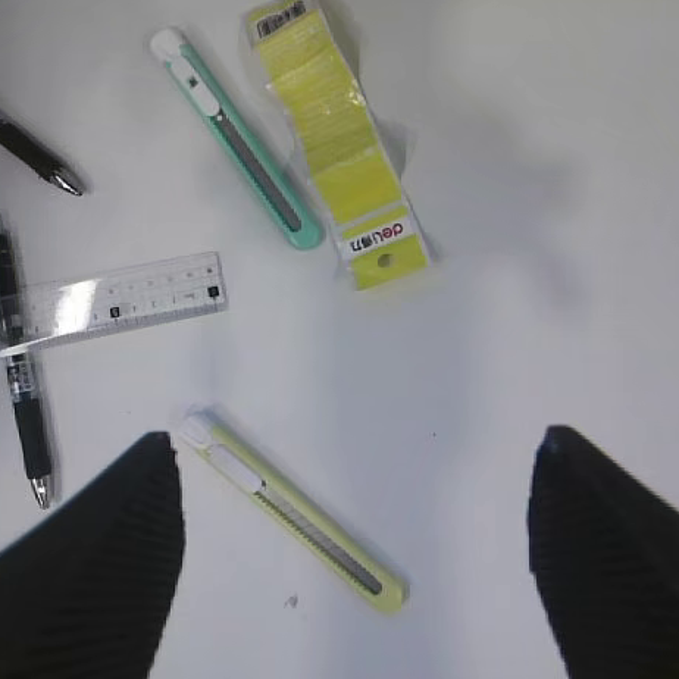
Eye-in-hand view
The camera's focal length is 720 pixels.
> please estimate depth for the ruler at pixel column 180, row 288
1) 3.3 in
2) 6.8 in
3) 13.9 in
3) 13.9 in
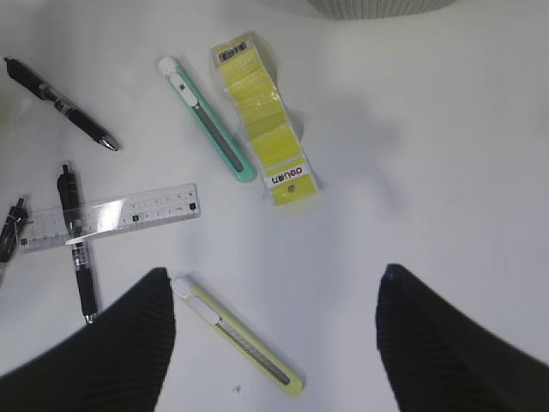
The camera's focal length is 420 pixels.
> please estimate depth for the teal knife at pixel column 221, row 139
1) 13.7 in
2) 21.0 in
1) 13.7 in
